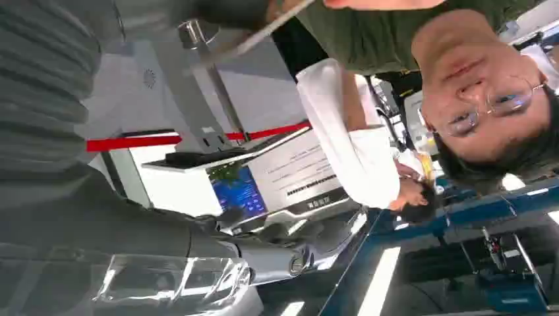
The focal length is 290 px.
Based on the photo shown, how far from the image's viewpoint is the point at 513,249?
4.783 feet

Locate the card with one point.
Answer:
(273, 25)

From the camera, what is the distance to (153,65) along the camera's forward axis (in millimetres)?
1323
